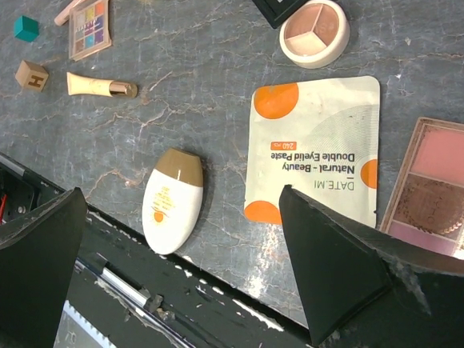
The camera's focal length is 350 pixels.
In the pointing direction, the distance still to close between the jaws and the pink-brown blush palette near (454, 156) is fifty millimetres.
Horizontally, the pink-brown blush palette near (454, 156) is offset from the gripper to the right.
